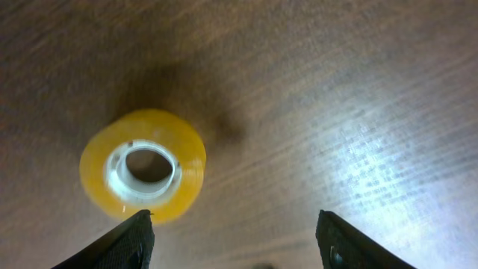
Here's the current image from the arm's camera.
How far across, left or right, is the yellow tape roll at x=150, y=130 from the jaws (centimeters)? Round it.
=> left: 4 centimeters
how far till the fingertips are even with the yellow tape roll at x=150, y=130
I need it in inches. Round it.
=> 1 inch
